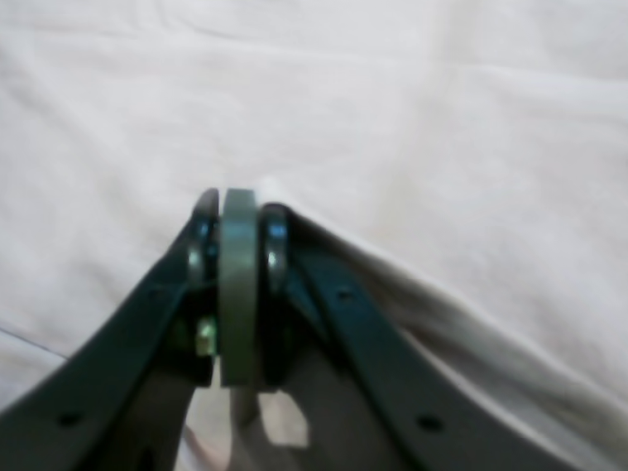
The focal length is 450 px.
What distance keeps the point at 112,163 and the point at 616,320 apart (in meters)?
0.221

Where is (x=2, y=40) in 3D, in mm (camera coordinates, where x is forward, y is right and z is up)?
(254, -187, 118)

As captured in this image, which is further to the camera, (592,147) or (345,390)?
(592,147)

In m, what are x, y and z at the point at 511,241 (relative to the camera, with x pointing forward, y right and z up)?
(0.179, 0.071, -0.003)

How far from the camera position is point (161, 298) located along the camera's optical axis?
7.9cm

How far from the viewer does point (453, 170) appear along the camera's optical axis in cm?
19.0

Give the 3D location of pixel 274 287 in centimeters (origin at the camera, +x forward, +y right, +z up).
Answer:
(9.1, -0.8, -1.1)

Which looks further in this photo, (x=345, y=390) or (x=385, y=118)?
(x=385, y=118)

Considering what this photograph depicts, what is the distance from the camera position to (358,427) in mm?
67

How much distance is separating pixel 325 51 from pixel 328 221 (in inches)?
3.20

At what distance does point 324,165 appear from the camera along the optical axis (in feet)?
0.657

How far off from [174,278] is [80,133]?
0.185 meters

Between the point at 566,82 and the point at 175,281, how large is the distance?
0.574 feet

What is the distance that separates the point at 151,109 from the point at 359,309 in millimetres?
185

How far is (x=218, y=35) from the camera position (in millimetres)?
225

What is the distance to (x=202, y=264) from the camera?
90mm

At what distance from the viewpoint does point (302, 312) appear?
0.277ft

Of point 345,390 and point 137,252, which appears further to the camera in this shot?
point 137,252

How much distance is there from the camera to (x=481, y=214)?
0.184 m

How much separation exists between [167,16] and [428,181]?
0.158 metres

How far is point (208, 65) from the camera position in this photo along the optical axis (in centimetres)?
22.2
